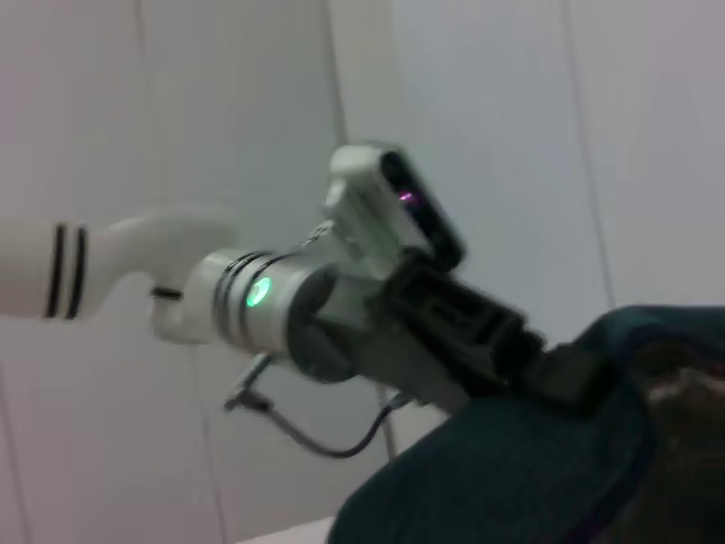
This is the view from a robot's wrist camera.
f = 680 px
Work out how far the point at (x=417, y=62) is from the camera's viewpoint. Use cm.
86.9 cm, roughly.
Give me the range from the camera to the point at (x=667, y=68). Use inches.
Looks like 18.9 in.
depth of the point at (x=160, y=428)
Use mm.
The depth is 1225 mm.
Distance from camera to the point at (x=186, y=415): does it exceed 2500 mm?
no
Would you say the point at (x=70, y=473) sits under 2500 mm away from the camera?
yes
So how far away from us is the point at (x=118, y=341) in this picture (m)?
It's roughly 1.208 m from the lens.
